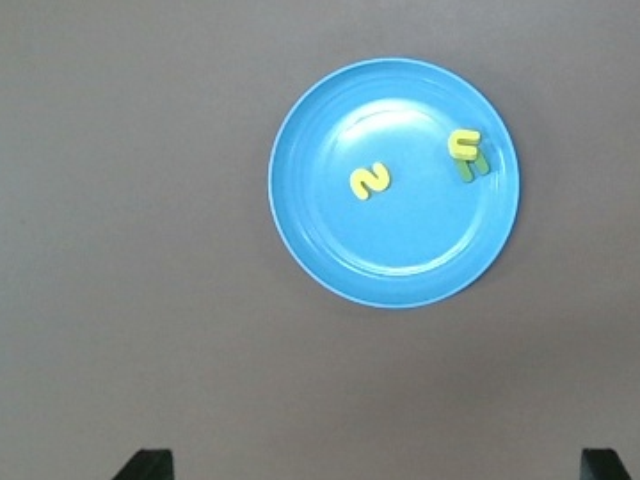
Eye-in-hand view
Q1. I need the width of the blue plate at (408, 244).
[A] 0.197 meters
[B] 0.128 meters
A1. A

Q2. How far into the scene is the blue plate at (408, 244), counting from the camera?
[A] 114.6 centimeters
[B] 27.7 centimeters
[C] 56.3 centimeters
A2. C

